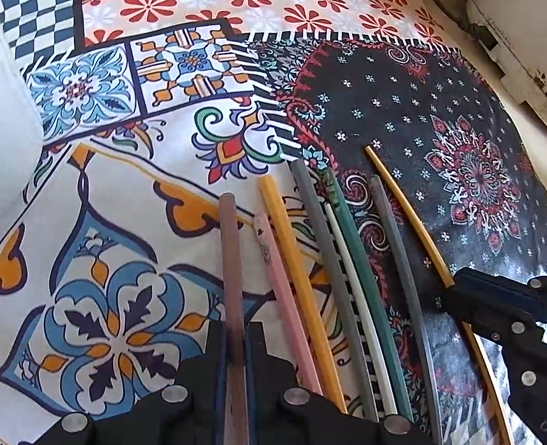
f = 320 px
Q: Compute the depth of the mauve chopstick located at (230, 260) in camera coordinates. (in centimeters)
A: 13.1 cm
Q: Can you tell how far the surface at (361, 29) is from the camera? (in centimeters)
A: 22.3 cm
Q: How far does the camera sit from the surface at (191, 277)? (in centimeters)
A: 12.7 cm
Q: The surface at (421, 336) is less than 6.3 cm from camera, true?
A: No
Q: Who's closer to the camera, the surface at (261, 14) or the surface at (358, 201)?
A: The surface at (358, 201)
Q: If I'm looking through this camera, how far away is the surface at (509, 312)? (in centimeters)
A: 11.8 cm
